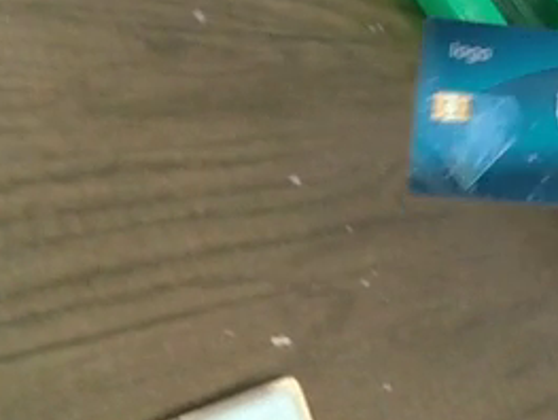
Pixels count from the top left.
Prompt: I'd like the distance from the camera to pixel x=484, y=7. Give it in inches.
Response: Close to 18.6 in.

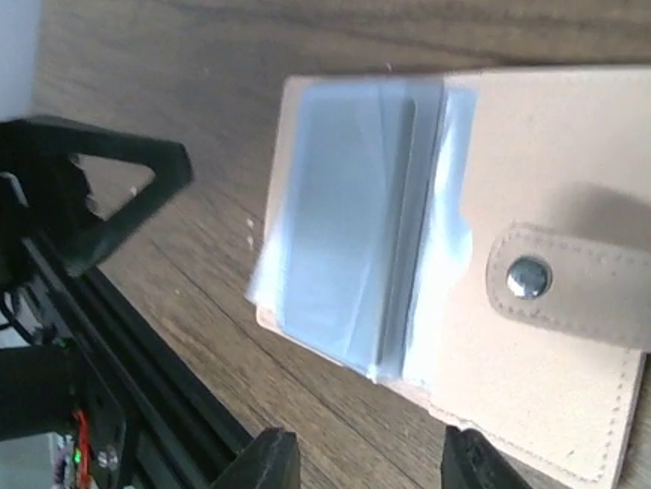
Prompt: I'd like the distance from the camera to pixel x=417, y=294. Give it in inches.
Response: Close to 7.1 in.

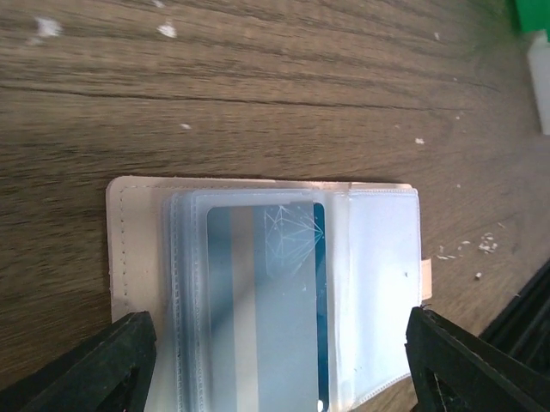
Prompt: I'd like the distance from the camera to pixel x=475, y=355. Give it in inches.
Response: Close to 2.5 in.

